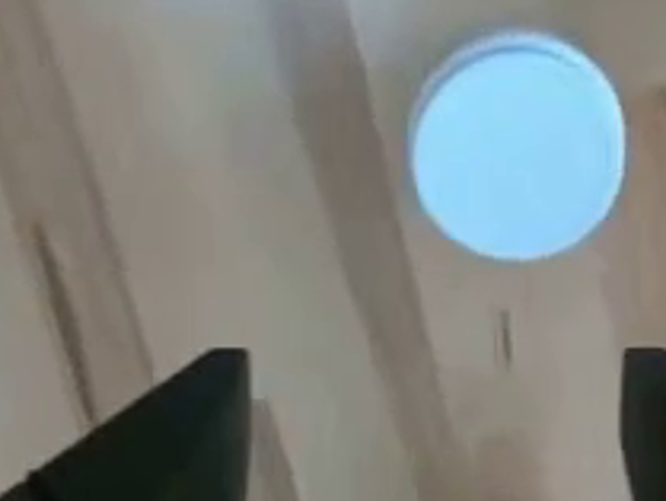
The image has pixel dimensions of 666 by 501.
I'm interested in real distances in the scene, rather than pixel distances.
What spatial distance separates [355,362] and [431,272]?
3.1 cm

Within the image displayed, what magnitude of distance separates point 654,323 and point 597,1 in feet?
0.254

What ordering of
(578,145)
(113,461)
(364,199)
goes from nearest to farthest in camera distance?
(113,461)
(578,145)
(364,199)

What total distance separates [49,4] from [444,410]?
140mm

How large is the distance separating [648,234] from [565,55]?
77mm

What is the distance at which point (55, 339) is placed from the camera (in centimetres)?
27.5

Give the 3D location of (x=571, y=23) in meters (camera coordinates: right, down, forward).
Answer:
(0.054, -0.051, 0.234)

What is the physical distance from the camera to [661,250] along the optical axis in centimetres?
24.3

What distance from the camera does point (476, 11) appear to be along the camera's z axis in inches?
9.32

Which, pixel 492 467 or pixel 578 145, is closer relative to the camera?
pixel 578 145

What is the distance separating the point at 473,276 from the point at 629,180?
4.3 centimetres

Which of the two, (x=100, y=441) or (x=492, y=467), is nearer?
(x=100, y=441)

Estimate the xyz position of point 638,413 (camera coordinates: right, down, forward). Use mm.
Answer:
(29, 15, 99)

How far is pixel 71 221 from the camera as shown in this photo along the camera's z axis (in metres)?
0.266

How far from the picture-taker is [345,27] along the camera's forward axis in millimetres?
243

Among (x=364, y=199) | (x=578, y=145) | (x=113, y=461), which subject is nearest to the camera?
(x=113, y=461)

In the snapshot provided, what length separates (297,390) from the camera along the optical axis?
267 millimetres

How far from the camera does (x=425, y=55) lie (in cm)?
24.1

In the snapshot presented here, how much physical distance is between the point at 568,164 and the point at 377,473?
12.5cm

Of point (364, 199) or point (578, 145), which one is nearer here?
point (578, 145)

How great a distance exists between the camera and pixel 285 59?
24.7cm

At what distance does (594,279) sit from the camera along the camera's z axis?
247 millimetres

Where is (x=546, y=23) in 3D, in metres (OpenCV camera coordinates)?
(0.049, -0.052, 0.235)
